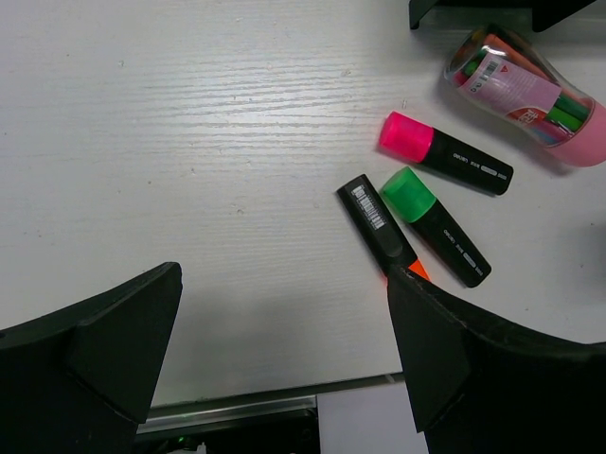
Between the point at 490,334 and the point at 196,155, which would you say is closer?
the point at 490,334

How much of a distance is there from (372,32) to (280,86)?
7.8 cm

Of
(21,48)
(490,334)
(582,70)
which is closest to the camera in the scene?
(490,334)

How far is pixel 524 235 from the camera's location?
0.961ft

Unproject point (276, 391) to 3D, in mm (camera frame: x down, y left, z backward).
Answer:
(119, 14, -275)

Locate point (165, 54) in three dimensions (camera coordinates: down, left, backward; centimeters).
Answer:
(-11.7, 8.7, -24.6)

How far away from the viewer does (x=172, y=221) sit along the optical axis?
0.836 ft

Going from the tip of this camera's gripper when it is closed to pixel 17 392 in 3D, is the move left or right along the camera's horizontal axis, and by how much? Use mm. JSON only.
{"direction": "left", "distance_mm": 43}

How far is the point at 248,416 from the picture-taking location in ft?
0.886

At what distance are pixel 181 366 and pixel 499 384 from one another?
0.239 meters

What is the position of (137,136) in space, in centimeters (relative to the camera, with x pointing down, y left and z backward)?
(-6.3, 10.6, -24.7)

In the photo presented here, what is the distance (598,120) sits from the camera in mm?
248

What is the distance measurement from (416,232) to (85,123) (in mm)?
242

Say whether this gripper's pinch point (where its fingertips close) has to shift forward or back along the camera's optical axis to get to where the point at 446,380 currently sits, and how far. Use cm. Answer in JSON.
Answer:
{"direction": "back", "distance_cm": 5.9}

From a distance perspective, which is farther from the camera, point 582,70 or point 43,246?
point 582,70

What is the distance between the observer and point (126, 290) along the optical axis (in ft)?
0.362

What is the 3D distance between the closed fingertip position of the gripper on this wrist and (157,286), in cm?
4.8

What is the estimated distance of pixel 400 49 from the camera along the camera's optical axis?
0.877 ft

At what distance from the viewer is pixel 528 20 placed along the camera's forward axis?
27.9cm

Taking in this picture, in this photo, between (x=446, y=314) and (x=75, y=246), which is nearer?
(x=446, y=314)

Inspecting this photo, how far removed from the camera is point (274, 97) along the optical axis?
0.845ft

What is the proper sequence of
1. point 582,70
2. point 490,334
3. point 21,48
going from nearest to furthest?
point 490,334, point 21,48, point 582,70

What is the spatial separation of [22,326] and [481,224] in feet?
0.954

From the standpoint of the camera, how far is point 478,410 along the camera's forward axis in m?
0.075

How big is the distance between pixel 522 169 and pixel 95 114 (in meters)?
0.314

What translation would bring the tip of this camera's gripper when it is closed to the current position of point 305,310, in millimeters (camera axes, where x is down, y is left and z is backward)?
(42, -12, -123)

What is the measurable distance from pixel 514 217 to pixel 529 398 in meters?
0.271
